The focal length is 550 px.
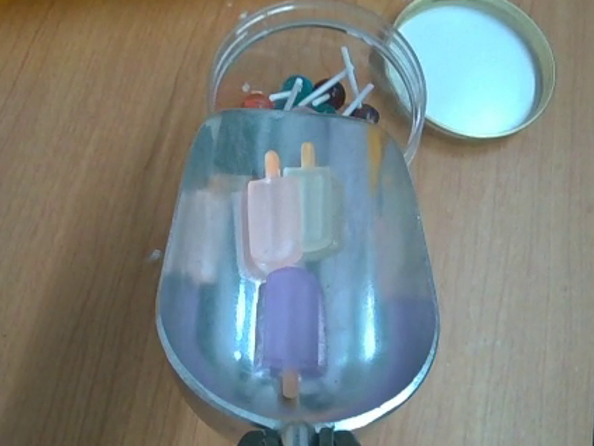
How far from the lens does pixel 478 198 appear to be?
0.864 ft

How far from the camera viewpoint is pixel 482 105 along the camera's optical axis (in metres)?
0.279

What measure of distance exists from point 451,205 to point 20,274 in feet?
0.646

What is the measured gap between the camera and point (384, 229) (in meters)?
0.129

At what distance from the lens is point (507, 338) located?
240 millimetres

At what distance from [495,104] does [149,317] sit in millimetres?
197

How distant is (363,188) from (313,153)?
0.053 feet

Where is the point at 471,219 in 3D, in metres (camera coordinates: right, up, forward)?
(0.082, 0.001, 0.259)

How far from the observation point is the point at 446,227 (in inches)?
10.10

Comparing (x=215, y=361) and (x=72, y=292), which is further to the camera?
(x=72, y=292)

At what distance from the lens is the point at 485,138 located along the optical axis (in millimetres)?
268

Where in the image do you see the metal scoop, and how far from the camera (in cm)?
[294, 307], 11.7 cm

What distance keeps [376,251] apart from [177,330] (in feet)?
0.158

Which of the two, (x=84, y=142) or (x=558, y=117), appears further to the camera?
(x=558, y=117)

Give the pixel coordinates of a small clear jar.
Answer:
(259, 48)

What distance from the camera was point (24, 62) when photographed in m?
0.270

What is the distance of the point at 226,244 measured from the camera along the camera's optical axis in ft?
0.410

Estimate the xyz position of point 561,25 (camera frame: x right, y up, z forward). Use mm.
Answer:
(143, 106, 304)

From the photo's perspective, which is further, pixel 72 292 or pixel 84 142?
pixel 84 142
